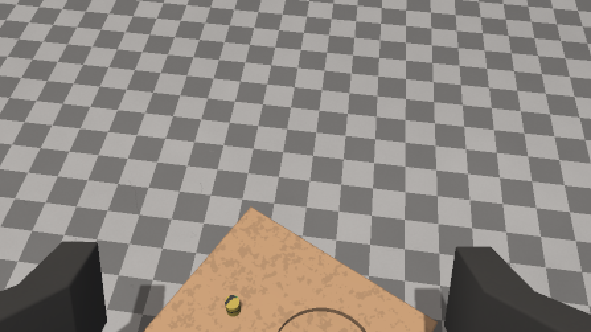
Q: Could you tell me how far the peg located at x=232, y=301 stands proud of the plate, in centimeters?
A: 0.7
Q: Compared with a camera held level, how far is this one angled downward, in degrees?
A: 54
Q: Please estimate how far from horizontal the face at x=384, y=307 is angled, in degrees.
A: 0
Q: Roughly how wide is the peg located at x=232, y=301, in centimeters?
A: 0.5
